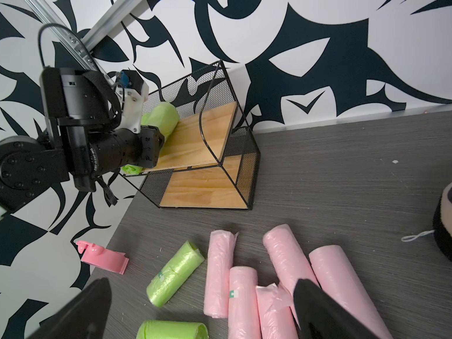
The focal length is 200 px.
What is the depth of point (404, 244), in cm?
28.6
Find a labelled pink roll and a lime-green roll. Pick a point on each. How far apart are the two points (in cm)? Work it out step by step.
Labelled pink roll: at (222, 238), depth ≈ 39.0 cm
Lime-green roll: at (187, 259), depth ≈ 41.2 cm
Gap across the image ≈ 8.5 cm
Depth gap = 41.2 - 39.0 = 2.2 cm
Straight-line distance = √(gap across the image² + depth gap²) = √(8.5² + 2.2²) = 8.8 cm
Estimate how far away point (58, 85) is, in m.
0.221
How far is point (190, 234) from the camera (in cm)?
49.9
